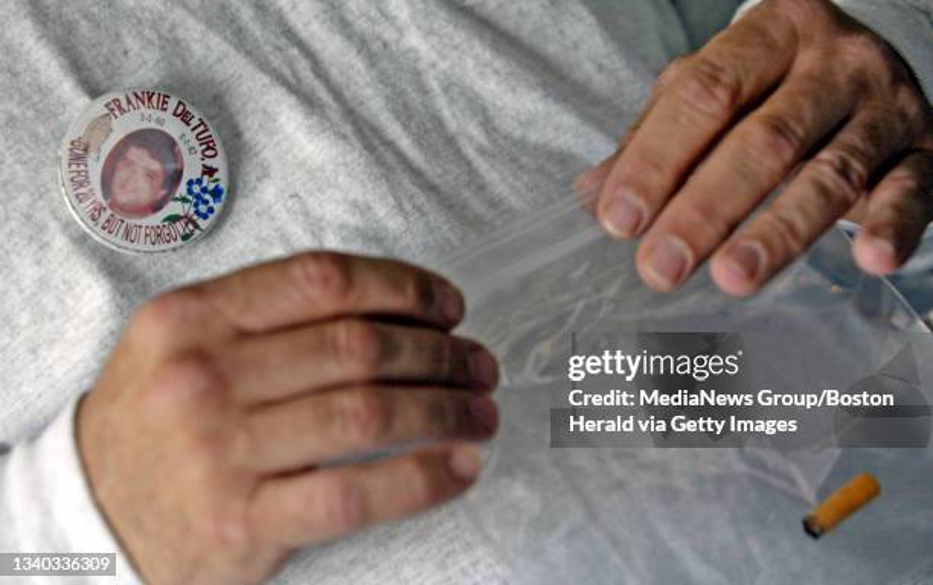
Planning a pinch grasp: is the round button badge narrower than the 4cm finger gap?
no
How distant is the round button badge at (144, 171) from the orange cigarette filter at (842, 505)?
23.8cm
Camera-to-orange cigarette filter range?
41.5cm
How wide is the orange cigarette filter where the fingers would close on it?
0.8cm
I'm curious how long the orange cigarette filter is.
2.6cm
